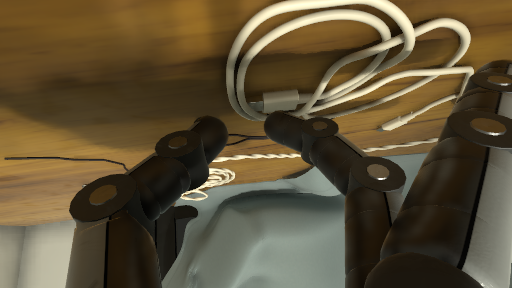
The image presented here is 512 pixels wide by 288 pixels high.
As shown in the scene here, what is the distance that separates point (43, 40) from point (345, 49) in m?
0.126

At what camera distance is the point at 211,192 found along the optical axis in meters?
0.438

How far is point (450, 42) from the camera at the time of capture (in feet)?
0.441

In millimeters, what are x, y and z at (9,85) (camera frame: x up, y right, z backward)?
(27, -112, -121)

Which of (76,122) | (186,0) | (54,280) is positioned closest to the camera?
(186,0)

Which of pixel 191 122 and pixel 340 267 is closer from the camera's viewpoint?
pixel 191 122

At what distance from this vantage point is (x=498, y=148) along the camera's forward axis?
0.061m

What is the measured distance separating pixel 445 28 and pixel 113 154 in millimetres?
236

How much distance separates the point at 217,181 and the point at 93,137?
190 mm

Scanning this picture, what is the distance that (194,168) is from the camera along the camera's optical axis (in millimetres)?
110

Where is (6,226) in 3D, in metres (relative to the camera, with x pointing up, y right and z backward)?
(-0.154, -0.465, -0.495)

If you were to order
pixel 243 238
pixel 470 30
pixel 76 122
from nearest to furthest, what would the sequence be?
pixel 470 30, pixel 76 122, pixel 243 238

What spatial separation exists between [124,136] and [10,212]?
344 millimetres

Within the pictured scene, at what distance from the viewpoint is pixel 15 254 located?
505mm

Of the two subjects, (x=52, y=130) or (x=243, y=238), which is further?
(x=243, y=238)

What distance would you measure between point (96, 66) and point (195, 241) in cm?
42.5

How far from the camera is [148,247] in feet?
0.256

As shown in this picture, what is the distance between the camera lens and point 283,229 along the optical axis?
1.309 ft

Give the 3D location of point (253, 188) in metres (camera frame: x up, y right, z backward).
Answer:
(-0.076, -0.004, -0.454)

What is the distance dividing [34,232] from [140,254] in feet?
2.074

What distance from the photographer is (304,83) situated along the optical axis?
0.503 ft

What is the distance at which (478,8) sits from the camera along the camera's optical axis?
0.114 metres

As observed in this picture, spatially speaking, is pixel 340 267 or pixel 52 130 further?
pixel 340 267
